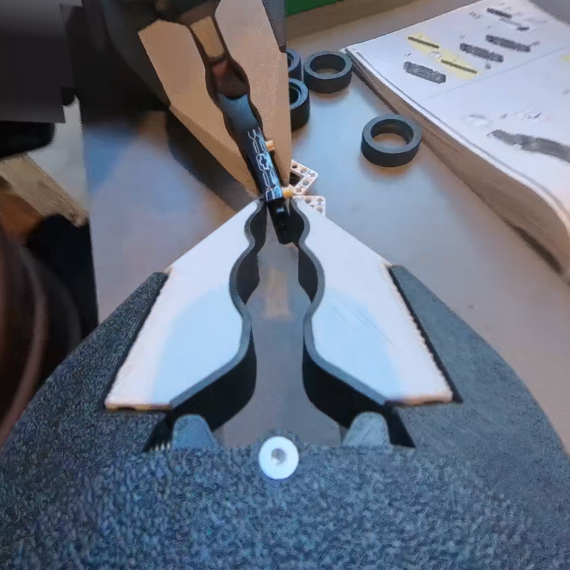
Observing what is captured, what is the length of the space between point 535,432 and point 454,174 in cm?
21.9

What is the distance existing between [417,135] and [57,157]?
1.43 meters

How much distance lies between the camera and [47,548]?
4.7 cm

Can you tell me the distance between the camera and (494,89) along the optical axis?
0.24 m

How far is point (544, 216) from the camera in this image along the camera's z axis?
0.19 metres

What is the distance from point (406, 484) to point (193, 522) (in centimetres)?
3.0

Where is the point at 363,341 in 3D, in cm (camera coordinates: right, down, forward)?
(1.7, 1.2, 7.8)

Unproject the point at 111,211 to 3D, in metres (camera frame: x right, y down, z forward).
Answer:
(-0.132, -0.057, 0.252)

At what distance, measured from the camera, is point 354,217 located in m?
0.23

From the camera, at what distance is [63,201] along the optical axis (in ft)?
3.19

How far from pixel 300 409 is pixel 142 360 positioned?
0.432ft

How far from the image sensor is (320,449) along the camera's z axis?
0.187 ft

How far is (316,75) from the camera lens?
273 millimetres

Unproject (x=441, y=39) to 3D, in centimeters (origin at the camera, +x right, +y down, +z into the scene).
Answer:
(14.3, -22.5, 28.6)

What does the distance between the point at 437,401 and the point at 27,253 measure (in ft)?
1.14

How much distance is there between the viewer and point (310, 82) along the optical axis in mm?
281

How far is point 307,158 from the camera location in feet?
0.84

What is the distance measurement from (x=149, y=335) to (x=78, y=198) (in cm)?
129.9
